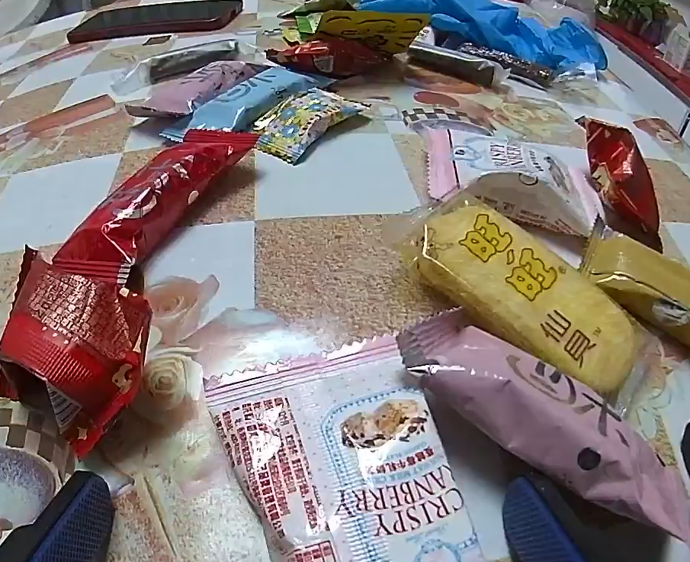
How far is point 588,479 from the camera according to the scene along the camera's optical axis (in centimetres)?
9.3

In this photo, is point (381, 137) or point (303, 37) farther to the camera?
point (303, 37)

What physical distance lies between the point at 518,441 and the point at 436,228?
0.070 metres

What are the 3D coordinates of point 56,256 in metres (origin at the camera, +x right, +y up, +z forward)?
(-0.098, 0.011, 0.140)

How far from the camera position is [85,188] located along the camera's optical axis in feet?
0.606

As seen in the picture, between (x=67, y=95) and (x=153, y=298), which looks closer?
(x=153, y=298)

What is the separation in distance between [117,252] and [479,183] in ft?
0.430

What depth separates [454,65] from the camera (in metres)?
0.282

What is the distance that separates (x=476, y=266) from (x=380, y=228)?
46 millimetres

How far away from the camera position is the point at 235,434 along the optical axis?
10.7 cm

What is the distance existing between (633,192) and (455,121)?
10.1 centimetres

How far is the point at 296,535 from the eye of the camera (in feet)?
0.299

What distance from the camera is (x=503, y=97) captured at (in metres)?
0.270

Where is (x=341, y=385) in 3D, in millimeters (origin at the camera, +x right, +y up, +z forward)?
(-1, -26, 116)

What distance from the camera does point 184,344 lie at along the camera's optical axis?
0.131 metres

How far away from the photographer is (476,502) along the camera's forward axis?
106mm

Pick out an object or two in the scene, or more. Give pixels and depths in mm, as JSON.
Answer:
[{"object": "pink-and-white foil cranberry crisp packet", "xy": [371, 511], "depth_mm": 95}, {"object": "dark phone", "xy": [158, 20], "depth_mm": 347}, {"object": "long red foil packet", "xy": [158, 205], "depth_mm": 153}]

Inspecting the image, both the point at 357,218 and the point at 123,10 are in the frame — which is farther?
the point at 123,10
